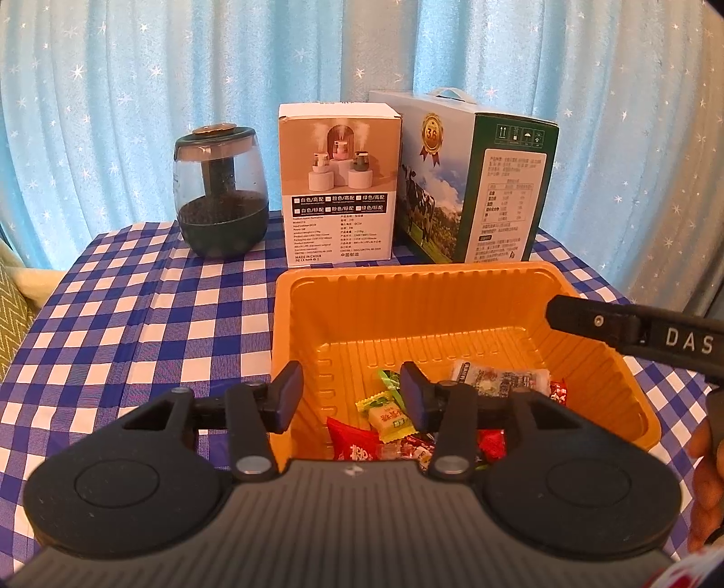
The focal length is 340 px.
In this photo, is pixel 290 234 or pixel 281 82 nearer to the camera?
pixel 290 234

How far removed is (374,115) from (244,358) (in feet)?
0.92

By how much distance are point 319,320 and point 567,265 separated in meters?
0.39

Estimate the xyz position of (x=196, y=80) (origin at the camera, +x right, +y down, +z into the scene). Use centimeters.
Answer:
(-30.7, -40.5, 52.3)

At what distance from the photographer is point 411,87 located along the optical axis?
50.6 centimetres

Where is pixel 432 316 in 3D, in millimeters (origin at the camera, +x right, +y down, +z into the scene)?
(74, 27, 309)

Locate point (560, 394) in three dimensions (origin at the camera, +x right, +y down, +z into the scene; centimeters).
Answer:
(17.6, 9.1, 23.8)

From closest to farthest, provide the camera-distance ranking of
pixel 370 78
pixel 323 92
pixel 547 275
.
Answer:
pixel 547 275, pixel 370 78, pixel 323 92

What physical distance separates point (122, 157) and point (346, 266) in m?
0.64

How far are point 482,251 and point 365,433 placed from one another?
248 millimetres

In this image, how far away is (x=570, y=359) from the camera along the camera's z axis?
0.26m

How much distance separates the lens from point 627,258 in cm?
77.2

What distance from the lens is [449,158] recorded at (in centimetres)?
32.4

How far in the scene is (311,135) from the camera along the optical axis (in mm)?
332

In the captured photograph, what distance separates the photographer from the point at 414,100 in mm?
358

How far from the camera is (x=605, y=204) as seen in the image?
0.65 m

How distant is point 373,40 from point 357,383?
502mm

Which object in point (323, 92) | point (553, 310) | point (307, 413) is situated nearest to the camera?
point (553, 310)

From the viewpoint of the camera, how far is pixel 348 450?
199 mm

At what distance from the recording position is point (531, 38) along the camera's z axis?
43.6 cm

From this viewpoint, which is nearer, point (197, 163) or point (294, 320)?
point (294, 320)

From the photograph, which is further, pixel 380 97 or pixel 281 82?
pixel 281 82

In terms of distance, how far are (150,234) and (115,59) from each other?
1.463 ft
